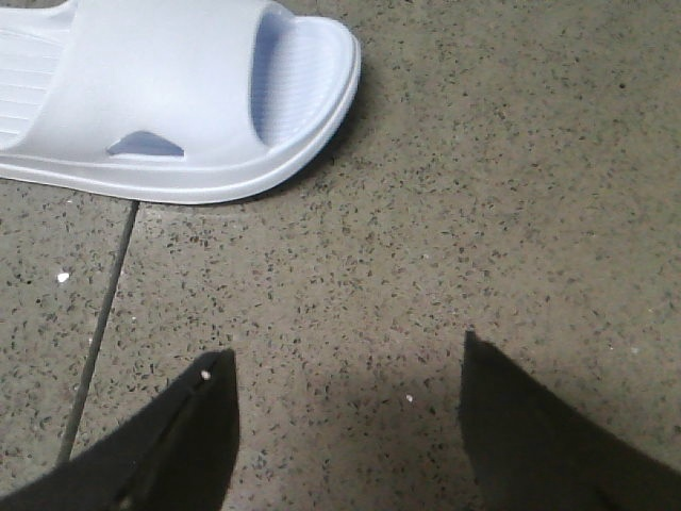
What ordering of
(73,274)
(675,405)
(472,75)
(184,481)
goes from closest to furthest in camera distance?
(184,481)
(675,405)
(73,274)
(472,75)

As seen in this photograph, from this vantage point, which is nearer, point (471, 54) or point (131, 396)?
point (131, 396)

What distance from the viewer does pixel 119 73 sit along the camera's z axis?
217 mm

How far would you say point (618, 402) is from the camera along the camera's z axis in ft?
0.678

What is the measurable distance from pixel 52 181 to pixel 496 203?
0.676ft

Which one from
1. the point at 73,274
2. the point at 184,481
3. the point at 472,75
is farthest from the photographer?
the point at 472,75

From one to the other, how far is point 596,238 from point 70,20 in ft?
0.886

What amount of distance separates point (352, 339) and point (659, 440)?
123 mm

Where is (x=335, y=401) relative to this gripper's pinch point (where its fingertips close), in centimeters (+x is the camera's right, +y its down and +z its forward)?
(-0.4, 3.1, 9.1)

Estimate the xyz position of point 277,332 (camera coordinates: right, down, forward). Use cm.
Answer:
(-2.5, 3.8, 22.0)

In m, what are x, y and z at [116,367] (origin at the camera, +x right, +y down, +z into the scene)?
(-0.089, 0.051, 0.214)

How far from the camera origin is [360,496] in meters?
0.193

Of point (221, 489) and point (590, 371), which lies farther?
point (590, 371)

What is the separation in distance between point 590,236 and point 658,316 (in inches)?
1.68

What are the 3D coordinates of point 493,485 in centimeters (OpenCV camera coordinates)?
(2.9, 4.5, 9.7)

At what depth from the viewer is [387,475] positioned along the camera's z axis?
0.644 feet

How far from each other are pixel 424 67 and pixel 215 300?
16.4 cm

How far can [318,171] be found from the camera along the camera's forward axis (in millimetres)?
254

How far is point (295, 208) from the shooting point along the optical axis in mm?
245

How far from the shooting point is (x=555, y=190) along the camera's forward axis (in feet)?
0.814

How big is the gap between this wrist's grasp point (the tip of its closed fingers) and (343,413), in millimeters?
96

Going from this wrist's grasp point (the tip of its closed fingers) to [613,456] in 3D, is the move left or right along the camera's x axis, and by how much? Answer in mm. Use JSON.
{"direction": "right", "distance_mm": 34}

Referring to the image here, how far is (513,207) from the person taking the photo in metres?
0.244

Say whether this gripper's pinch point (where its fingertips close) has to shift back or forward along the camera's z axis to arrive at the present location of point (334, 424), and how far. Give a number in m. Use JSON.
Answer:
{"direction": "forward", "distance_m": 0.087}

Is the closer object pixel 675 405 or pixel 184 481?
pixel 184 481

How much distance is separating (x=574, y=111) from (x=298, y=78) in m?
0.140

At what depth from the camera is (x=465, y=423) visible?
0.371 ft
